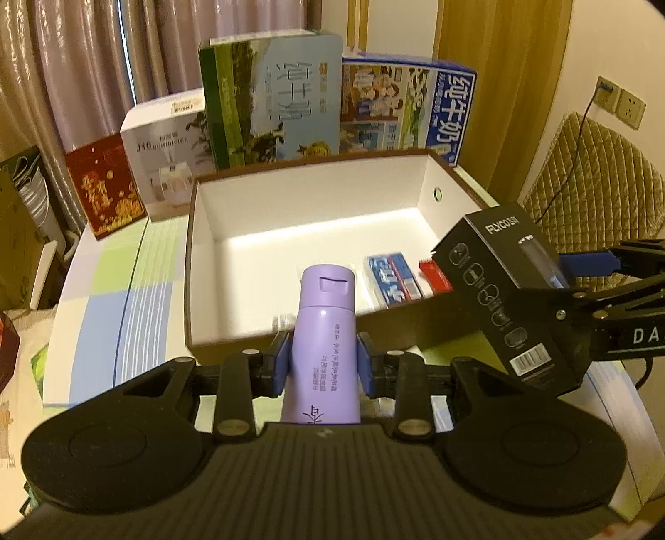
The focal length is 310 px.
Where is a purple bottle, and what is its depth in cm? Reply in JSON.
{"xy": [322, 383], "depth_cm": 12.3}
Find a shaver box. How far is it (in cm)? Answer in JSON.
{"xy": [495, 254], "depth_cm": 15.8}
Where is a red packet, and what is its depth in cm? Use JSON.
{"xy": [100, 173], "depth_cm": 38.0}
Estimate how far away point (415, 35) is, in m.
0.547
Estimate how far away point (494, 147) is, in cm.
75.1
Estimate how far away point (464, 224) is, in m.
0.171
